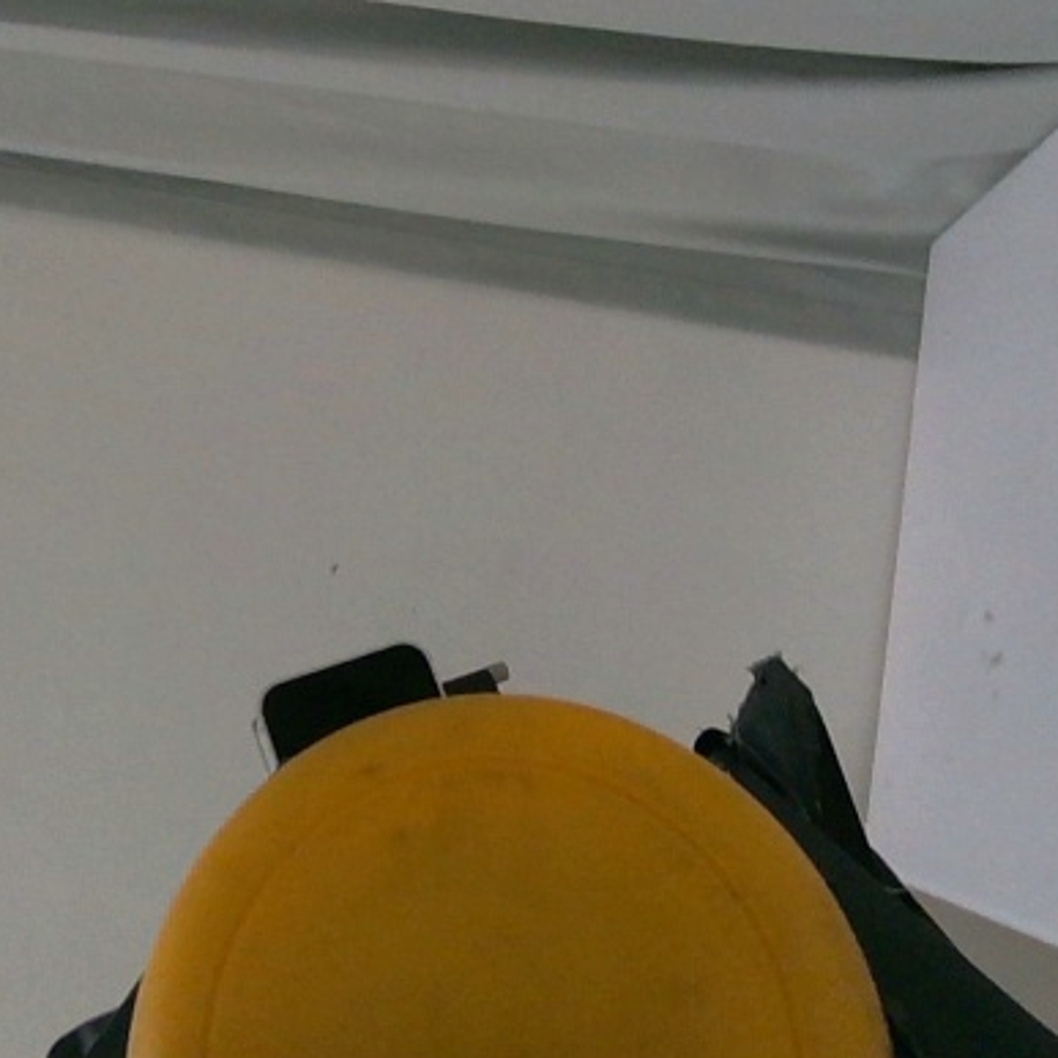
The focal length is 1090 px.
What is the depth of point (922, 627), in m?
0.742
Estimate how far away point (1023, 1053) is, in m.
0.063
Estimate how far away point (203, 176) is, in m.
0.824
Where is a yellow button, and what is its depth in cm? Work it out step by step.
Pixel: (496, 941)
Opposite edges: (159, 936), (851, 936)
Size in the image = 851 − 159 = 692 px
Real size ≈ 4.2 cm
Distance from the camera = focal length × real size / size in the image = 1090 × 4.2 / 692 = 6.6 cm
